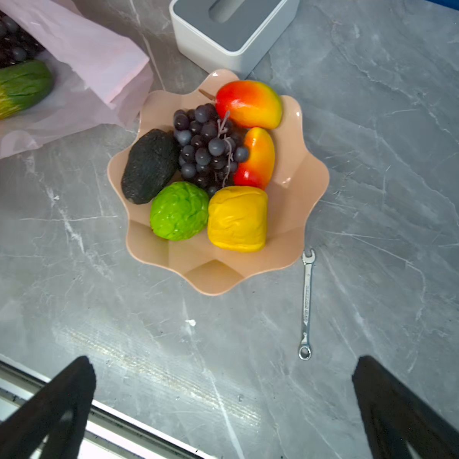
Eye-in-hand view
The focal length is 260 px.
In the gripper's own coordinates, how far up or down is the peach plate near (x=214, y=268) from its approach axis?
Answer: Down: 3.7 inches.
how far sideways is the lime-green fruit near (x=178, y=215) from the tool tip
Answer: Left: 2.2 inches.
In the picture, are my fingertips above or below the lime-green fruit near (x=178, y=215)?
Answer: Below.
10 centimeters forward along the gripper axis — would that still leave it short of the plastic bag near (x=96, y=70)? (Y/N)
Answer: Y.
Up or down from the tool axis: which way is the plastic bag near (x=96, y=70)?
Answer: Up.
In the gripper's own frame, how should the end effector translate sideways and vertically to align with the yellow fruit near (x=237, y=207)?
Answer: Right: 0.3 inches / down: 0.8 inches.
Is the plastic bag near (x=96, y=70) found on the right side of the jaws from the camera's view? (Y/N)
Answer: N.
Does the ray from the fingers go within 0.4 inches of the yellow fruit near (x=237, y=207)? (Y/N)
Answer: N.
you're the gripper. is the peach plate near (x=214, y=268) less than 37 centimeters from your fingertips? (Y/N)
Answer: Y.
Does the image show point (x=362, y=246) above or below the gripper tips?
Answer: Above.
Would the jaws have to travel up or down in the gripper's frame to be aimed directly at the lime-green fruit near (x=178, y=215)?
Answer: Down.
